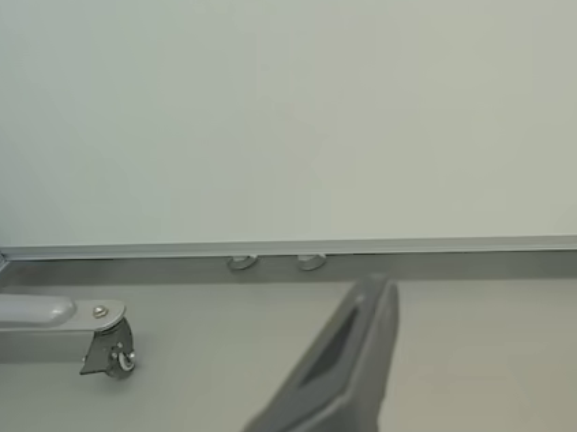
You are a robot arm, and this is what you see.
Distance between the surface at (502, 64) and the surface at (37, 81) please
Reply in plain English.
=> The estimated distance from the surface at (37, 81) to the surface at (502, 64) is 19 inches.
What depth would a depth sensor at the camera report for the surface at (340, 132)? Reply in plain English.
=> Along the camera's viewing axis, the surface at (340, 132) is 29 inches out.
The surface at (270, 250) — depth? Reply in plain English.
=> In this image, the depth of the surface at (270, 250) is roughly 34 inches.
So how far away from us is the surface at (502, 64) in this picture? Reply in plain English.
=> The surface at (502, 64) is at a depth of 24 inches.
